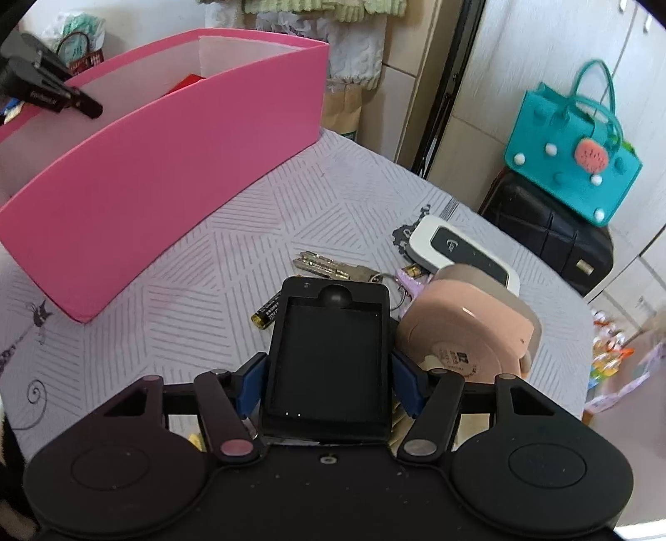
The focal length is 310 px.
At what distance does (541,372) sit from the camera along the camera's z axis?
0.194 metres

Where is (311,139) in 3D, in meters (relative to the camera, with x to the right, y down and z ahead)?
(-0.015, -0.153, 0.291)

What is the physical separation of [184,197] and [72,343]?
0.444ft

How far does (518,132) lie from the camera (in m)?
0.514

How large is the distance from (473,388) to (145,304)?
0.660ft

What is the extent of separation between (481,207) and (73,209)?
81.2cm

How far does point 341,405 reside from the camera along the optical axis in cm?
12.1

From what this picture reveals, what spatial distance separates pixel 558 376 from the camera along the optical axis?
19.2 cm

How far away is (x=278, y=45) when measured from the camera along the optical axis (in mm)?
234

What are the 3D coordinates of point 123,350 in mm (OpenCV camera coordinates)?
(-133, 40, 169)

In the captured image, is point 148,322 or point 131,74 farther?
point 131,74

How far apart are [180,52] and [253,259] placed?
27.4 cm

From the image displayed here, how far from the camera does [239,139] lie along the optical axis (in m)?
0.206

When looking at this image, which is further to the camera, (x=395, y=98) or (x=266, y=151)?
(x=395, y=98)

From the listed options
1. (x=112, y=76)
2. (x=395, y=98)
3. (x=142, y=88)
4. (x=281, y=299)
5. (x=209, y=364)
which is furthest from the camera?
(x=395, y=98)

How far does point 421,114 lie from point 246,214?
104.1 cm

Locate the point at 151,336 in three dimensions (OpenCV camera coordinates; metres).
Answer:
(-0.114, 0.031, 0.177)

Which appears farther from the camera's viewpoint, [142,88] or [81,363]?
[142,88]

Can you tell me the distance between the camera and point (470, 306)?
133 mm

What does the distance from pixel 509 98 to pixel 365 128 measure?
2.010 feet

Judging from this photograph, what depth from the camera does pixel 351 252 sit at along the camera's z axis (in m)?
0.232

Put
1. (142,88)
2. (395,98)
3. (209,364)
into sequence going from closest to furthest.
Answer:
(209,364)
(142,88)
(395,98)

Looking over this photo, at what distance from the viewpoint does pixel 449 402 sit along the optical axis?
7.4cm
